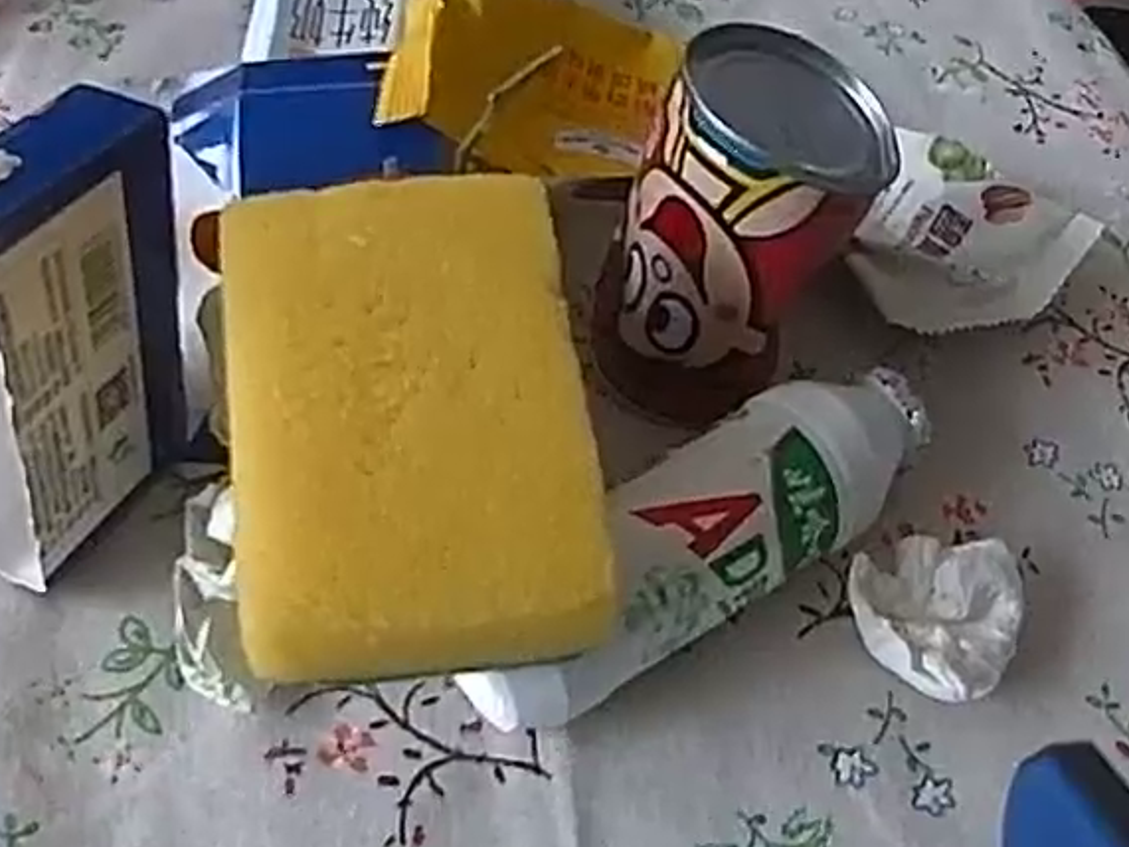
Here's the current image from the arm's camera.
- Suppose this photo were printed on window glass so it reads correctly from indoors. Seen from indoors, is the yellow sponge to the right or left of the white bottle at pixel 772,487?
- left
- On the horizontal interval spanning the centers of the yellow wrapper and the white bottle at pixel 772,487, which end, left or right, is the yellow wrapper at?
- left
- Lowering the maximum range of a depth filter until one of the yellow sponge or the yellow wrapper is dropped, which goes first?
- the yellow wrapper
- If you ran a tape measure from the lens to each object, which of the yellow wrapper or the yellow sponge would give the smaller reading?
- the yellow sponge
- If the photo were a map with north at the top, would the yellow sponge be south of the yellow wrapper?
- yes
